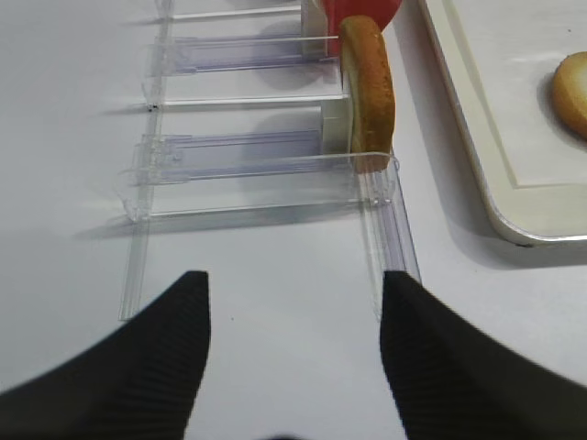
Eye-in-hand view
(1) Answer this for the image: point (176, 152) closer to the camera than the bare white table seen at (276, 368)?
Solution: Nope
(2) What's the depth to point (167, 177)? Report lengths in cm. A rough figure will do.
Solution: 33
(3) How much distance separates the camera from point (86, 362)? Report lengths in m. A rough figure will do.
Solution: 0.07
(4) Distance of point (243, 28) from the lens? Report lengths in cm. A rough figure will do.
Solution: 41
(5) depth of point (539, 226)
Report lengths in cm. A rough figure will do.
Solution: 30
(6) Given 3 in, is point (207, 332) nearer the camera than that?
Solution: Nope
